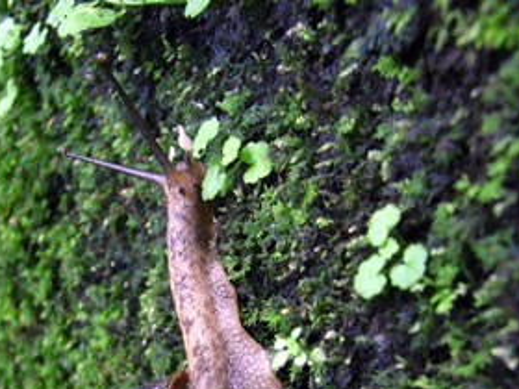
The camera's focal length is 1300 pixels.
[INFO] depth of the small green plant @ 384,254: 7.1 in
